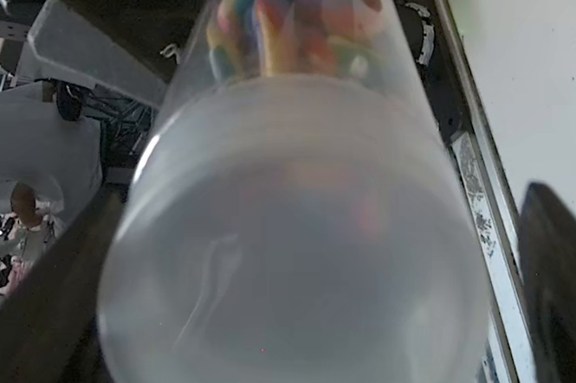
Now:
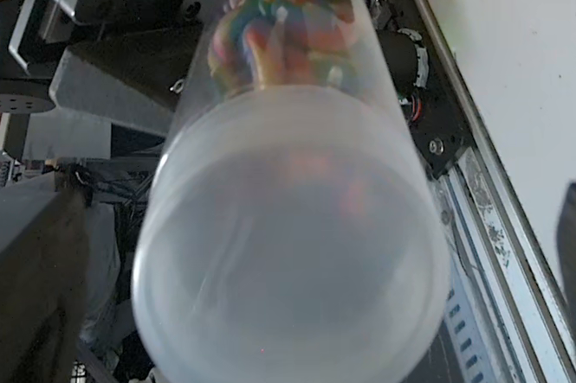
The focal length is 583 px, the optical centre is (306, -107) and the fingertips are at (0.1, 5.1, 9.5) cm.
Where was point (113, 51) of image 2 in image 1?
[104, 3]
